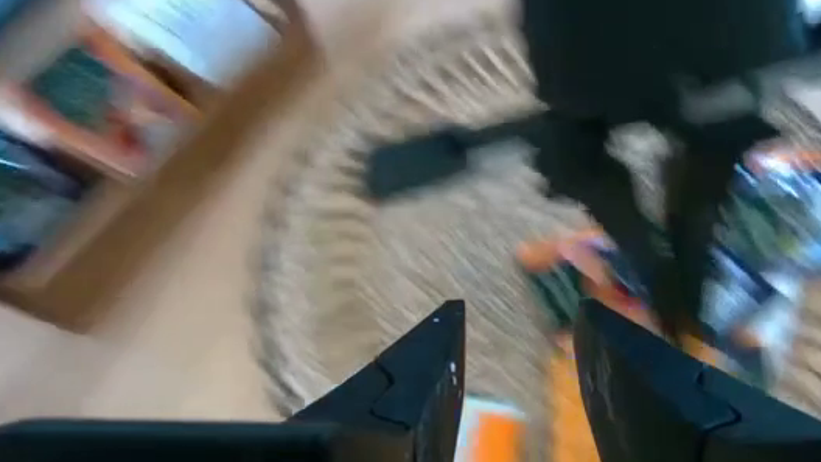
does the gripper need to shift right to line up with the round woven tray located at <359, 307>
no
For a straight-on approach to the wooden box located at <112, 134>, what lateral and vertical repositioning does the gripper need first?
22.0cm to the left / 0.8cm up
What's the along-axis gap between the gripper tips and the wooden box located at <112, 134>?
20.6cm
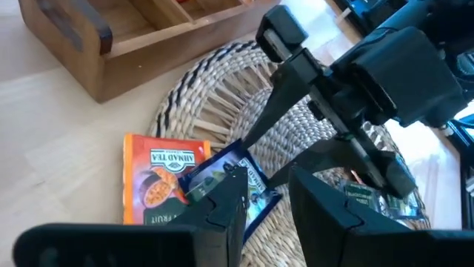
does the gripper need to shift right to line up with the orange sachet located at <155, 178>
no
What's the along-axis gap between the gripper tips and the orange sachet located at <155, 178>?
4.6cm
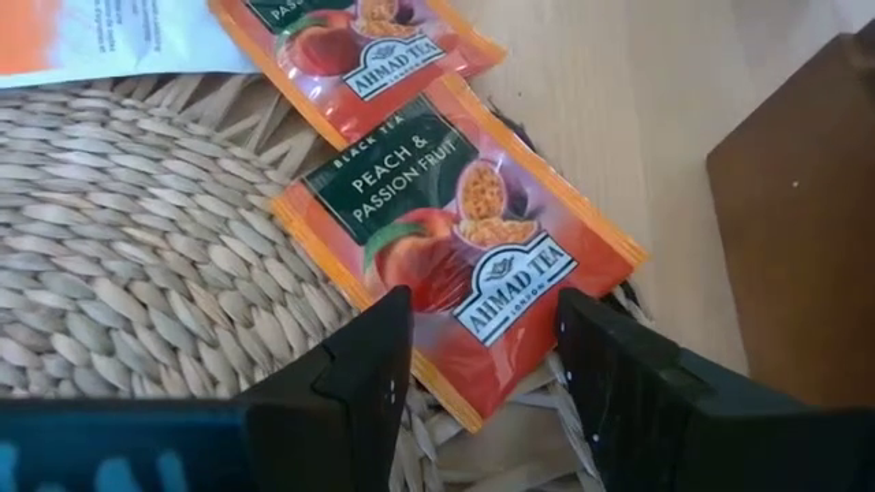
What's the along-axis gap between the gripper tips and the peach sachet located at <458, 245>?
1.0cm
